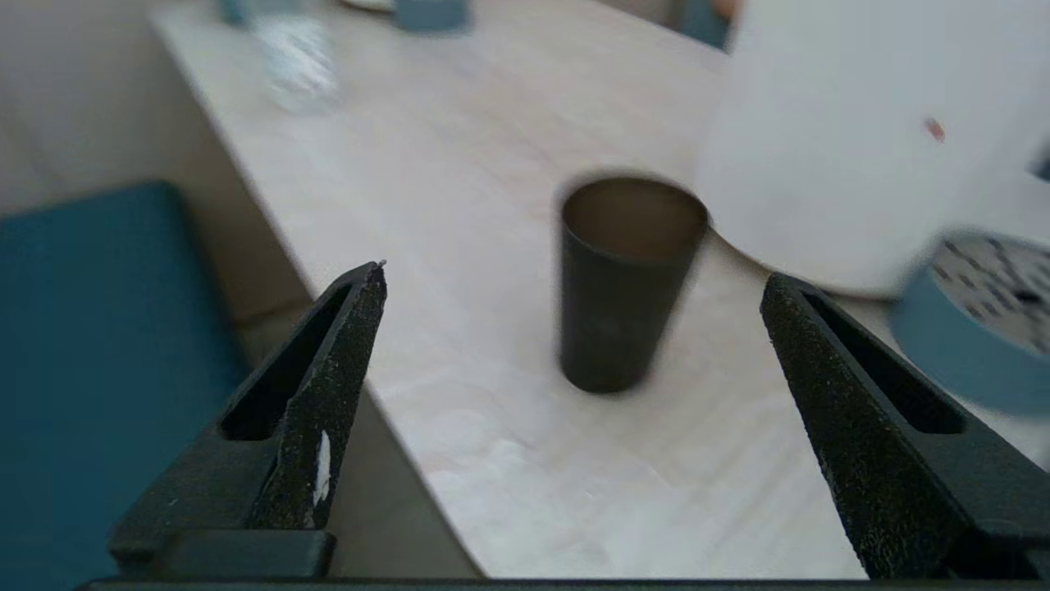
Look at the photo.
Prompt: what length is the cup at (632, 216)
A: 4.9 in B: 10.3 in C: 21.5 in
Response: A

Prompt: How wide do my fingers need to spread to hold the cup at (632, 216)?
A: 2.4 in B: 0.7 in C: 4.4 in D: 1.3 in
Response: A

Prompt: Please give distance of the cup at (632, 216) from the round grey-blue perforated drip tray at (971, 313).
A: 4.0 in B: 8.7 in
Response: B

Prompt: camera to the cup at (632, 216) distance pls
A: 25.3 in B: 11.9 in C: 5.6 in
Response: B

